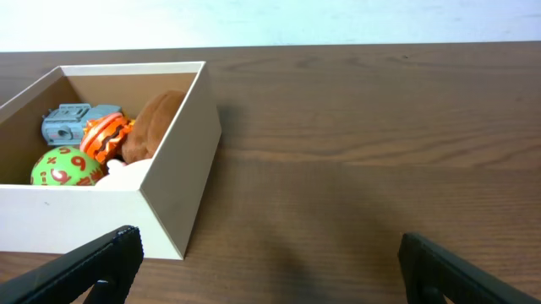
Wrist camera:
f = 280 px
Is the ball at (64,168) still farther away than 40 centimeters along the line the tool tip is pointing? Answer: no
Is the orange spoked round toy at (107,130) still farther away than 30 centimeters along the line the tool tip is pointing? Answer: no
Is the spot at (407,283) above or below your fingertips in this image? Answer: below
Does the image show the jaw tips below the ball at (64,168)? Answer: yes
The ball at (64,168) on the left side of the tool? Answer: yes
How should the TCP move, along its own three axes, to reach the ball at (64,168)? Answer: 19.9 centimeters to the left / 5.4 centimeters down / 16.0 centimeters forward
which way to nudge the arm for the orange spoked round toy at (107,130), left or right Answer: left
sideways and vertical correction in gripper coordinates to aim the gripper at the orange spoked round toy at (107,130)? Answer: 16.0 centimeters to the left / 2.3 centimeters down
